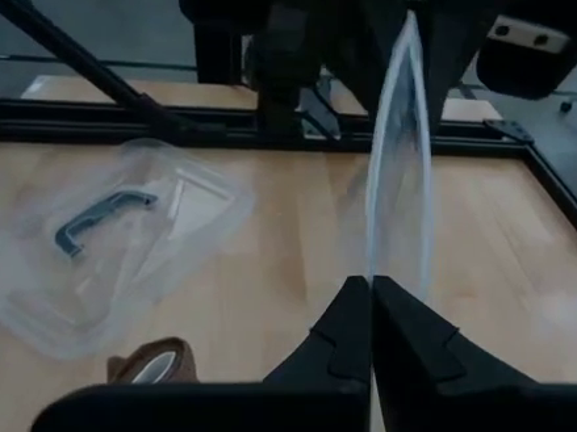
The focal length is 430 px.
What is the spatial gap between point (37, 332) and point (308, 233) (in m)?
0.256

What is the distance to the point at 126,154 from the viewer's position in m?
0.537

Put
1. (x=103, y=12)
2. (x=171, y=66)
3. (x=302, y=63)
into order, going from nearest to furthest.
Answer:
1. (x=302, y=63)
2. (x=171, y=66)
3. (x=103, y=12)

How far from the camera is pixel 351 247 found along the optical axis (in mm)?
448

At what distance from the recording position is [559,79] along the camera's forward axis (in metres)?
0.203

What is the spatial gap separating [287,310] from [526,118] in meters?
2.564

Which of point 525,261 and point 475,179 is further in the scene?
point 475,179

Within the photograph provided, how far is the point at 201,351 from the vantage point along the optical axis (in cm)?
35.1

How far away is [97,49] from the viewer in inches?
104.80

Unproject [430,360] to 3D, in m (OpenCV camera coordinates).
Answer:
(0.021, 0.022, 0.061)

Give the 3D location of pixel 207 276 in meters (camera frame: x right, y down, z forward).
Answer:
(-0.075, 0.057, 0.408)

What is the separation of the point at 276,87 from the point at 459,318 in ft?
1.119

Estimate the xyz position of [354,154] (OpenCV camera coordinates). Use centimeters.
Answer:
(9.1, -8.5, 58.0)

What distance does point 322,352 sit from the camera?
0.215ft

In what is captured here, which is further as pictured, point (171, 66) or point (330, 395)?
point (171, 66)

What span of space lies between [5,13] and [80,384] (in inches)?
14.87

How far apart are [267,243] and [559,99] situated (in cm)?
297.3

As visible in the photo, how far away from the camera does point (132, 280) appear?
39.9 cm

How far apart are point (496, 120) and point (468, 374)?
684 millimetres

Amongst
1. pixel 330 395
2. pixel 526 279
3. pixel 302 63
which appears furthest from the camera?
pixel 302 63

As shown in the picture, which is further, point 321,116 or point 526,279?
point 321,116

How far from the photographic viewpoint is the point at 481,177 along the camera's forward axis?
0.561 metres

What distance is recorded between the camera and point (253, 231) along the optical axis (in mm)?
457
